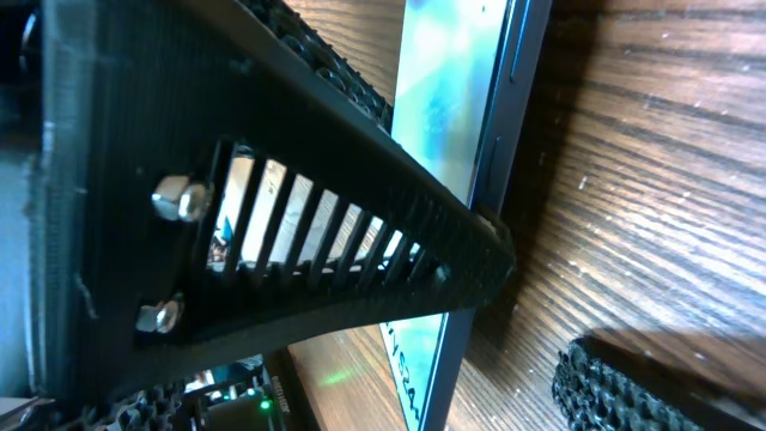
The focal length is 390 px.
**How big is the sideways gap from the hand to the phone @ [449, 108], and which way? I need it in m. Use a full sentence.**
The sideways correction needed to align the end effector with the phone @ [449, 108] is 0.018 metres to the right.

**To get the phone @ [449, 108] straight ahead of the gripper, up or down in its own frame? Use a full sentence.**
In gripper coordinates, the vertical direction toward the phone @ [449, 108] is up.

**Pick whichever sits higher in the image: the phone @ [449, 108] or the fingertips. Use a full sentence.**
The phone @ [449, 108] is higher in the image.

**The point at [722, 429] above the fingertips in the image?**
No.

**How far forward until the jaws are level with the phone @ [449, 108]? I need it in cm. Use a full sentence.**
Along the tool axis, the phone @ [449, 108] sits beyond the tool tip by 3.3 centimetres.

